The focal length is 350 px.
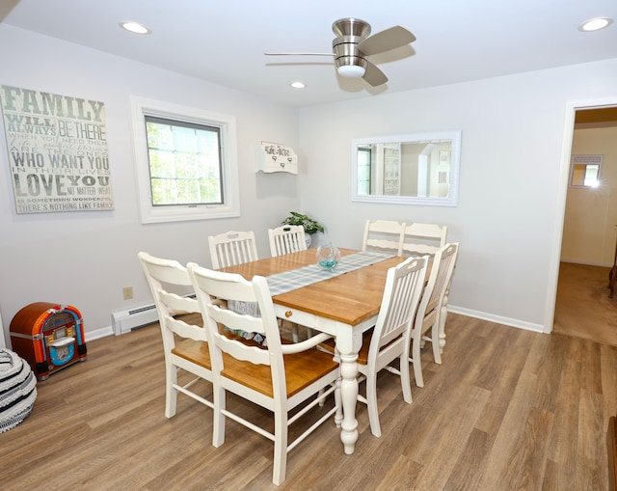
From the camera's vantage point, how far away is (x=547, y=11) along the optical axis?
2.05m

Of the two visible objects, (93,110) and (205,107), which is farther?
(205,107)

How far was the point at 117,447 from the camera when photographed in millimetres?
1823

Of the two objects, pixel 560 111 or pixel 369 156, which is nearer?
pixel 560 111

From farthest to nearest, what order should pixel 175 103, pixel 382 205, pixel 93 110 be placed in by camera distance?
pixel 382 205, pixel 175 103, pixel 93 110

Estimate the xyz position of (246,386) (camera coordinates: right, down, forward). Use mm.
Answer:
(-284, 643, 1601)

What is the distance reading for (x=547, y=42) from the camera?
2.48 metres

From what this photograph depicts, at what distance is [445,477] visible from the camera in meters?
1.64

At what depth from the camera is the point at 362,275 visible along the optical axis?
2.36 m

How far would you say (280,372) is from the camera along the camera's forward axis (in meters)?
1.45

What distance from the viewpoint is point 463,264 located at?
12.0ft

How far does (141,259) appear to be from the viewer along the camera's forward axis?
173cm

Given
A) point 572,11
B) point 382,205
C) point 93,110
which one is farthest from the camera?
point 382,205

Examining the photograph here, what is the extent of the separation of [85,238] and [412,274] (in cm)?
263

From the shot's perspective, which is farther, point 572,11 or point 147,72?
point 147,72

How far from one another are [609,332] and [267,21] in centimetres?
388

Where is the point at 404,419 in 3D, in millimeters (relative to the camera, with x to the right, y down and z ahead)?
(560, 1013, 2045)

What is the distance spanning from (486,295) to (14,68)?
439cm

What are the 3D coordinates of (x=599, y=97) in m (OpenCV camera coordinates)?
(2.35, -1.19, 2.83)

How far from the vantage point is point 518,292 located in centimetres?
338

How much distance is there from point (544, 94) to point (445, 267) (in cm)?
200

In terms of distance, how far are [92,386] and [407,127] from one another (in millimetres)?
3695

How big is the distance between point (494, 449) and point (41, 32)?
3.91 metres
